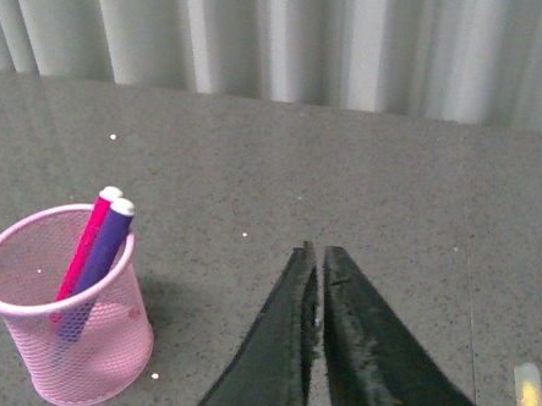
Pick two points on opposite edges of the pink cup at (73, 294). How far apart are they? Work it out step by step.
Actual size: about 12.5 cm
Opposite edges: (26, 218), (129, 384)
Apparent size = sqrt((129 - 26)^2 + (384 - 218)^2) = 195 px
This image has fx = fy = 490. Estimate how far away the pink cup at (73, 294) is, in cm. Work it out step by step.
Depth = focal length * actual size / apparent size = 490 * 12.5 / 195 = 31.4 cm
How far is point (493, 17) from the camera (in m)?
0.557
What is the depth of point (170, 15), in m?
0.687
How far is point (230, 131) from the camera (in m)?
0.602
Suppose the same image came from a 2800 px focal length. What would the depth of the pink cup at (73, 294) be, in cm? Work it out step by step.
Depth = focal length * actual size / apparent size = 2800 * 12.5 / 195 = 179.5 cm
